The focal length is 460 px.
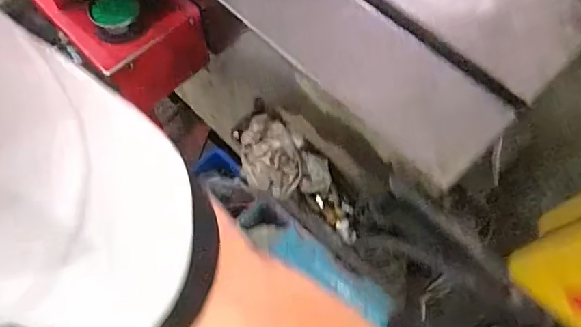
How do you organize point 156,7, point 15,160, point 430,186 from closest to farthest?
point 15,160 → point 430,186 → point 156,7

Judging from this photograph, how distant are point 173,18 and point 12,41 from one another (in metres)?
0.50

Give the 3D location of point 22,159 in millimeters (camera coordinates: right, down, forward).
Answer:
(-83, -1, 139)

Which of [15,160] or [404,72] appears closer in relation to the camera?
[15,160]

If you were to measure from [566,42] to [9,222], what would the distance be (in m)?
0.57

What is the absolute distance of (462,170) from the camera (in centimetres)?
47.1

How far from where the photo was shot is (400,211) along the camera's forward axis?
1.770 ft

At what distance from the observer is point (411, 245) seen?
21.28 inches

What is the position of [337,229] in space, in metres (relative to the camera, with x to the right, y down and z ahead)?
(0.070, 0.100, 0.706)

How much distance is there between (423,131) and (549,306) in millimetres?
234

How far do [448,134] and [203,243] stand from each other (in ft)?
1.15

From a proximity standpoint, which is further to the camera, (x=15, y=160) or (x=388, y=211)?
(x=388, y=211)

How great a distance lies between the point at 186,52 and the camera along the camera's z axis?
67.7cm

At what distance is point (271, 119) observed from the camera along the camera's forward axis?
2.388ft

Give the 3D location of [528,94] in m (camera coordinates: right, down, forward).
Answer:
(0.249, -0.073, 0.499)

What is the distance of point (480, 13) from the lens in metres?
0.55

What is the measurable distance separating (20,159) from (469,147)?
42.8 cm

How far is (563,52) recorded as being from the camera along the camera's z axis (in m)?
0.52

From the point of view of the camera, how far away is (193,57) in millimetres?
688

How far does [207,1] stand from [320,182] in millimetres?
312

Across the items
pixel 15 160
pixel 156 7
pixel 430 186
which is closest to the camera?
pixel 15 160

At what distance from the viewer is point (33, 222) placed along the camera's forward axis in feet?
0.47

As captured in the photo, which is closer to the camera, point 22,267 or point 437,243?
point 22,267
